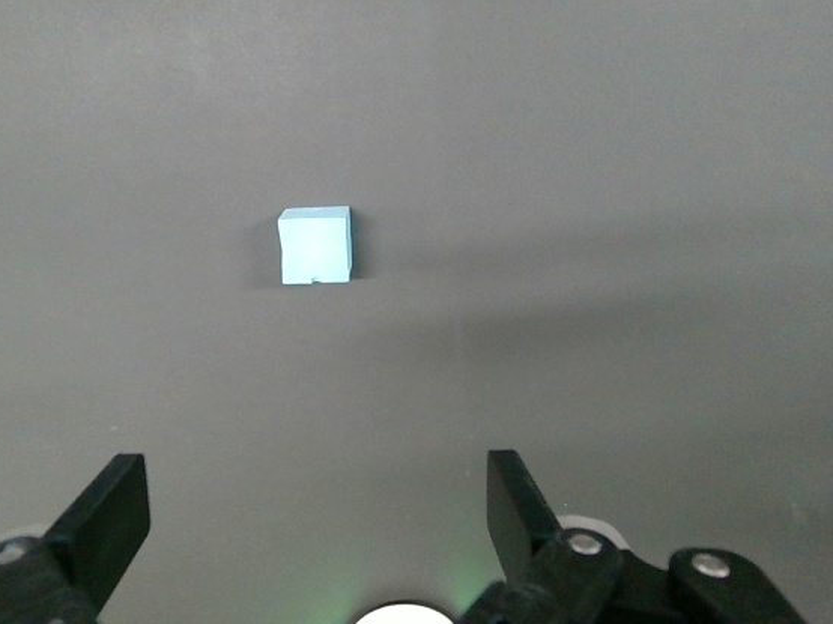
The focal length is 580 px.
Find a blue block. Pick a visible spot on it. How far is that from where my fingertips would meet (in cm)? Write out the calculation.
Where the fingertips would meet: pixel (319, 489), depth ≈ 16.4 cm
Blue block: pixel (313, 233), depth ≈ 51.6 cm
Forward = object depth - fingertip depth = 51.6 - 16.4 = 35.2 cm
Right of the fingertips ≈ -2.8 cm
Down from the fingertips ≈ -9.4 cm
Total distance = sqrt(forward^2 + right^2 + down^2) = sqrt(35.2^2 + (-2.8)^2 + (-9.4)^2) = 36.5 cm
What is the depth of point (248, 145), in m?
0.550
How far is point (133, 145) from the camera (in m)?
0.553
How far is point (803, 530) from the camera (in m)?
0.641
